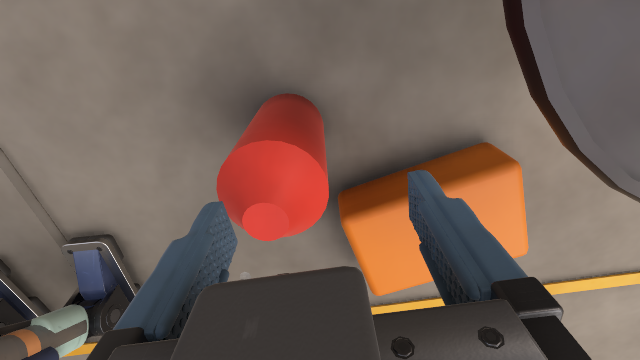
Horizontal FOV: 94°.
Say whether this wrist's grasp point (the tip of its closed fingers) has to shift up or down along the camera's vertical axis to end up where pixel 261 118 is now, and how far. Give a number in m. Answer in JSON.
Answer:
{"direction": "up", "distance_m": 0.074}

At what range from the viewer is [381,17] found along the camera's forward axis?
1.088 ft

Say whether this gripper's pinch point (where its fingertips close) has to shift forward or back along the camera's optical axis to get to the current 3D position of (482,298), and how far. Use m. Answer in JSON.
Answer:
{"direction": "back", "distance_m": 0.075}

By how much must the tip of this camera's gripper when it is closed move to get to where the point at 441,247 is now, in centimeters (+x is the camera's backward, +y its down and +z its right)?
(5.6, 0.8, 4.3)

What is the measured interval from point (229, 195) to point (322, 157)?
0.083 m

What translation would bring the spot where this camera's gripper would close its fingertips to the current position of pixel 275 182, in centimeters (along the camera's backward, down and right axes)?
(-4.7, -1.4, -2.9)

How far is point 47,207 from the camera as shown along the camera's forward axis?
0.440 meters

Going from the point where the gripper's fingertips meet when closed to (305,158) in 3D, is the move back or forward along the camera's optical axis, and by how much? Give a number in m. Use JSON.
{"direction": "forward", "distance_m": 0.063}

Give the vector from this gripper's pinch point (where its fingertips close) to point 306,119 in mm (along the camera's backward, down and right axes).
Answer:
(-137, -75, -12)

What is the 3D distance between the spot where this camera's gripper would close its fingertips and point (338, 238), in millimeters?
328

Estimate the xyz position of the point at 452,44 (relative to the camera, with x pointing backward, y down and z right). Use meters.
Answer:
(-0.346, -0.158, 0.154)

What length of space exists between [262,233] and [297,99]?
0.193 metres

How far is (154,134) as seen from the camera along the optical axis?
391 millimetres

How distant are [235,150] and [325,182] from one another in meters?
0.073

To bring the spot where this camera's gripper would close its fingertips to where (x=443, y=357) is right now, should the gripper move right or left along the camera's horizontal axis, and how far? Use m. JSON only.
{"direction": "right", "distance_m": 0.025}

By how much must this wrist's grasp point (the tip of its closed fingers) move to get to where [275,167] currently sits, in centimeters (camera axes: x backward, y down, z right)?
(-5.3, -2.4, -3.0)

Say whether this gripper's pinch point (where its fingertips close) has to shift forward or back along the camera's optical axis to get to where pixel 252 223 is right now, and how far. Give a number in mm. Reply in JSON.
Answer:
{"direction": "forward", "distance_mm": 46}

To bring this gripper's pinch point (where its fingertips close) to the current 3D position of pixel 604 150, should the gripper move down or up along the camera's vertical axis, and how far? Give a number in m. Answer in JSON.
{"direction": "up", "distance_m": 0.030}

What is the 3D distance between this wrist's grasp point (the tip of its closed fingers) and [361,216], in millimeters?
214

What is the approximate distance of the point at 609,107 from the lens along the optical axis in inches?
5.32
